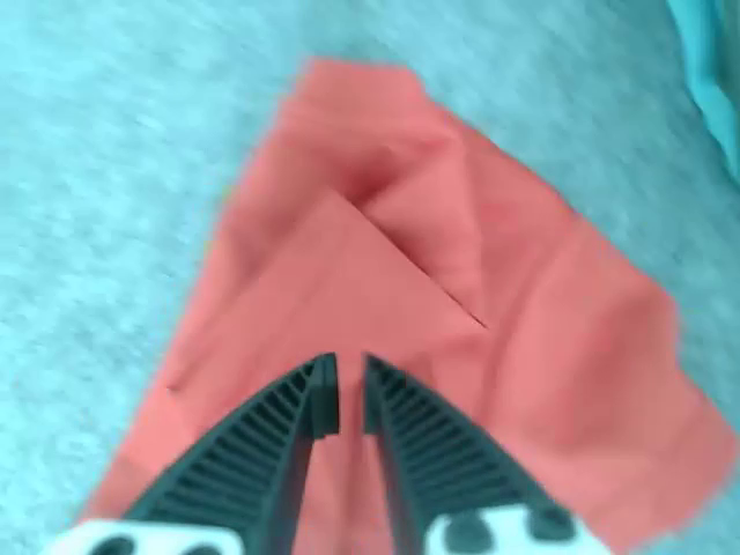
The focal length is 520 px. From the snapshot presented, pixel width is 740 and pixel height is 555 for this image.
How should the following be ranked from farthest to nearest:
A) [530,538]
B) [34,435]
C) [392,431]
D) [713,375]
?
[34,435] > [713,375] > [392,431] > [530,538]

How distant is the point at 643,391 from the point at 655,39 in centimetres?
14.3

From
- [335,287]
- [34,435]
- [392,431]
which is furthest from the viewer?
[34,435]

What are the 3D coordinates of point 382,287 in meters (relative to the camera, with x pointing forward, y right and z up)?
(0.171, 0.005, -0.003)

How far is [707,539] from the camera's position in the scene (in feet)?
0.625

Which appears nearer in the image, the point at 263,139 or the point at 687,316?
the point at 687,316

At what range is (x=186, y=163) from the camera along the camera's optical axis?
23.6 centimetres

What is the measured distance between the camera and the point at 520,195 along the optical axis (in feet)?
0.668

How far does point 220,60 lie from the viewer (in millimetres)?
239

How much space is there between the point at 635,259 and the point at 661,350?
3.9cm

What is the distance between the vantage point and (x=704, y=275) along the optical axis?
7.99 inches

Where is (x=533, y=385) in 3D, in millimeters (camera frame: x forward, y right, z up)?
(192, 61, -39)

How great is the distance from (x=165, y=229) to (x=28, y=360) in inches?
3.36

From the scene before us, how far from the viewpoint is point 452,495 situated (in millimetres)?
83

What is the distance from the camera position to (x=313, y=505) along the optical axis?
19.7cm

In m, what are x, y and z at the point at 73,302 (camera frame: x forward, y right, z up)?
(0.236, -0.132, -0.011)

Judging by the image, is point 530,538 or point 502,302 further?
point 502,302

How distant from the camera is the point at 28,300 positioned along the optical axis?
9.38 inches

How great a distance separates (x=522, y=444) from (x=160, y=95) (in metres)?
0.215

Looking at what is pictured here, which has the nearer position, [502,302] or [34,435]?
[502,302]

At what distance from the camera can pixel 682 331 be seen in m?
0.201

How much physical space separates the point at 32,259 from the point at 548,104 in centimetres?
23.9
